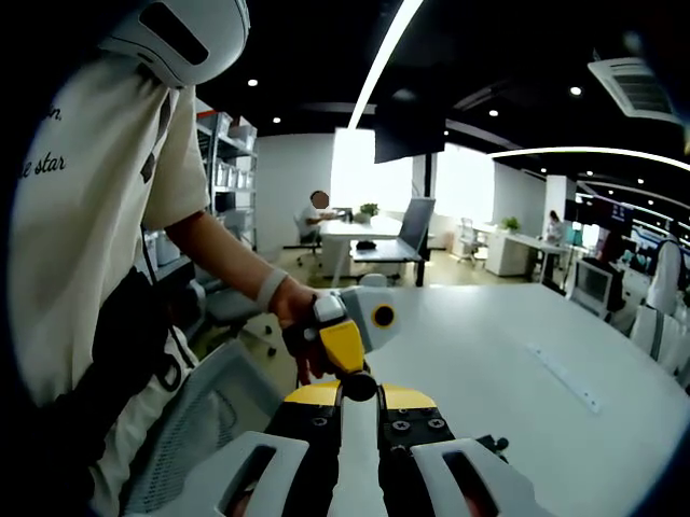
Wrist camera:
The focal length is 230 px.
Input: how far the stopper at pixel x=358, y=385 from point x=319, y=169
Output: Just about 448.7 centimeters.
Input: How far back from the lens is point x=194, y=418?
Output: 16.6 centimeters.
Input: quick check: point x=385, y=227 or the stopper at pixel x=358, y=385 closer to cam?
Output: The stopper at pixel x=358, y=385, by the look of it.
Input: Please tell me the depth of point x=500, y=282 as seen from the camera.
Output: It's 324.3 centimeters away.
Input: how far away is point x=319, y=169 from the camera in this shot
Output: Depth: 402.9 centimeters.
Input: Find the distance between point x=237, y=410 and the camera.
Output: Looks like 24.2 centimeters.
